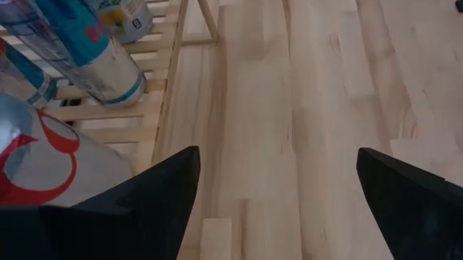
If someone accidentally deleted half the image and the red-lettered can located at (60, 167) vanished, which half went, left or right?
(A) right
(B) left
(B) left
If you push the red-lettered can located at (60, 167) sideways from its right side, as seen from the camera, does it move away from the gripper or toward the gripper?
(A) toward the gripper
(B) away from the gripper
(B) away from the gripper
